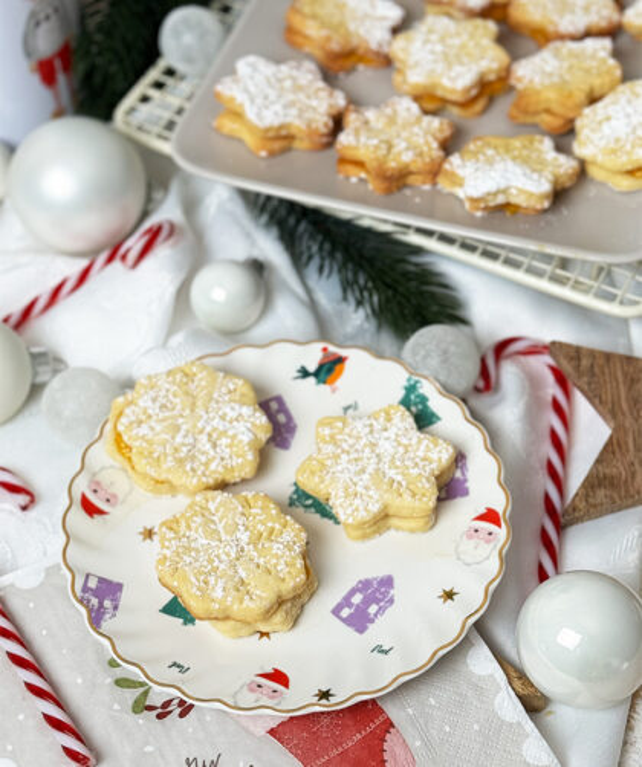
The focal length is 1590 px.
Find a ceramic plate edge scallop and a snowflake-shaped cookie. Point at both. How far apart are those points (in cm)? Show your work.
Ceramic plate edge scallop: at (356, 579), depth ~ 70.3 cm
Snowflake-shaped cookie: at (188, 430), depth ~ 73.7 cm
Offset across the image ~ 10.1 cm
Depth offset = 73.7 - 70.3 = 3.4 cm
Straight-line distance = sqrt(offset across the image**2 + depth offset**2) = sqrt(10.1**2 + 3.4**2) = 10.7 cm
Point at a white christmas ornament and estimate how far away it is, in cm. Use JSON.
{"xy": [77, 185], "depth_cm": 81.2}
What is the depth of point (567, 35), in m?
0.856
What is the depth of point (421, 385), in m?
0.757
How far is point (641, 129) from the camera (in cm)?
78.4
